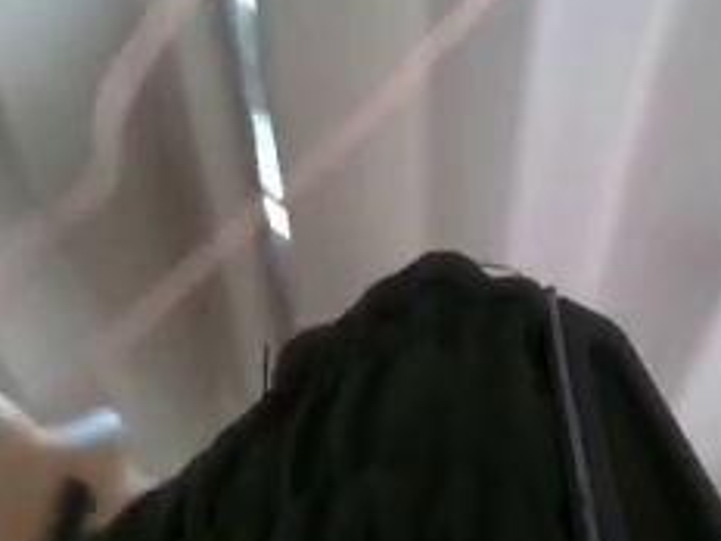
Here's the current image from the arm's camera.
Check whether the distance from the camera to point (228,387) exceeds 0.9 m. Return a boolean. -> true
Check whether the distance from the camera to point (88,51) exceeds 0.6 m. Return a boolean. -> true
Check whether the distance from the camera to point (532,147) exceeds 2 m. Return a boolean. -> false
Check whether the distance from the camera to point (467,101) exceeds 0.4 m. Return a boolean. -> true
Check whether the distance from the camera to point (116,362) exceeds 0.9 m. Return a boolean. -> true
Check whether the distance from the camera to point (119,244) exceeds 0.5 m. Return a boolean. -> true
